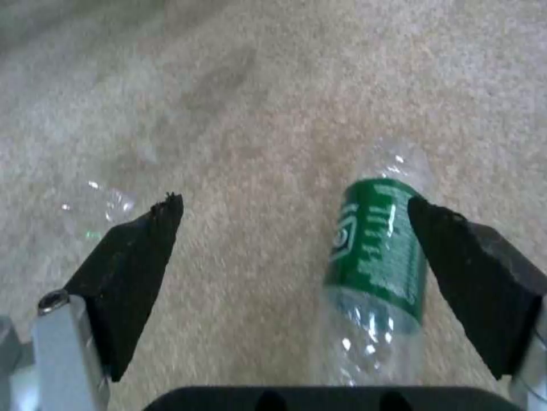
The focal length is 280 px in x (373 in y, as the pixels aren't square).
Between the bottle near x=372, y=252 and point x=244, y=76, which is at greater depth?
That's point x=244, y=76.
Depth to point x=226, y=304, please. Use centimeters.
Around 19.0cm.
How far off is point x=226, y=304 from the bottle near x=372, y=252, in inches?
Looks like 4.0in.
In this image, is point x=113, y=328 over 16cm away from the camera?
No.
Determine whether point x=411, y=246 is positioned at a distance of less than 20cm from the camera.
Yes.
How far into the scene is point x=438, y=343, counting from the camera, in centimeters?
It's 17.6cm away.
